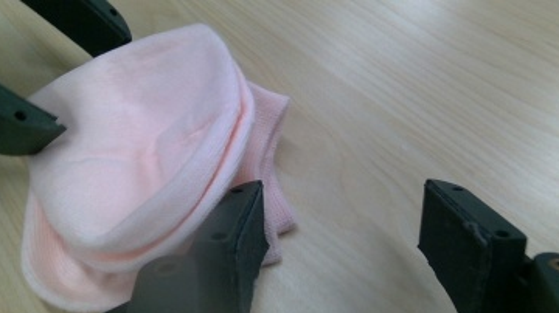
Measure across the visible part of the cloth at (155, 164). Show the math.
True size ≈ 8.5 cm
Opposite edges: (29, 200), (280, 130)
Apparent size = √((280 - 29)² + (200 - 130)²) = 261 px
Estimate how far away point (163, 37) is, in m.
0.11
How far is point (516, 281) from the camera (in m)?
0.07
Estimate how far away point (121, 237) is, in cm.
7.7
